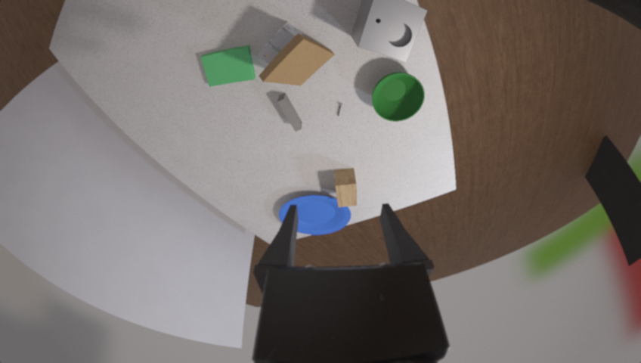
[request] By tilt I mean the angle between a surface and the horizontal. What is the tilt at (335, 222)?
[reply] approximately 21°
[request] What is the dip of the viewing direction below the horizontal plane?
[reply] approximately 42°
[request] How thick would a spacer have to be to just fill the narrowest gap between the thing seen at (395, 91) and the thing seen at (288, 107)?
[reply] approximately 4.7 inches
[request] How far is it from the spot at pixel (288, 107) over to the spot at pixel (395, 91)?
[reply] approximately 6.7 inches
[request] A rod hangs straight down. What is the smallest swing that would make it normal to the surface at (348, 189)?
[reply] approximately 0°
